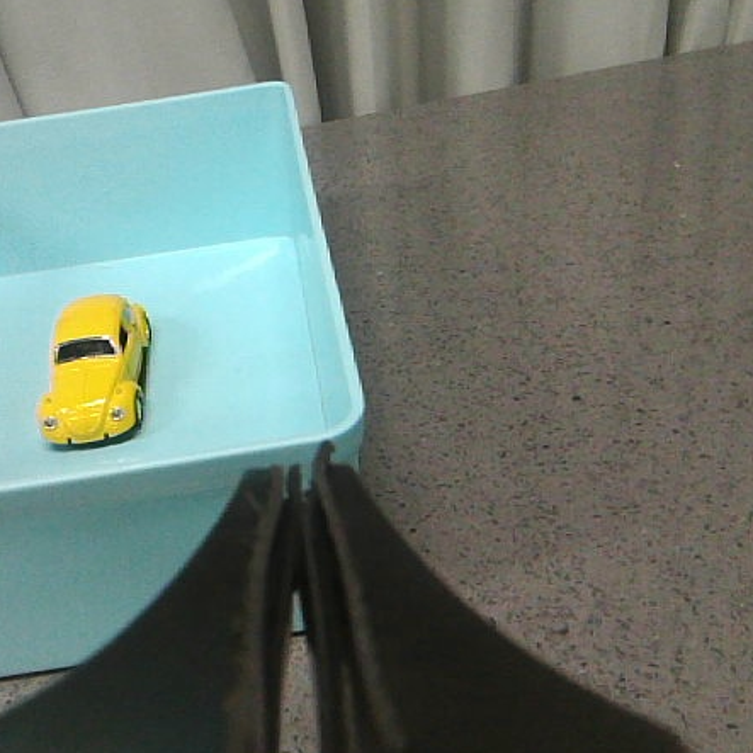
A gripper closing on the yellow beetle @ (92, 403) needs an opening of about 2 inches.
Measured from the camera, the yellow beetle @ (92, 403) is 15 inches away.
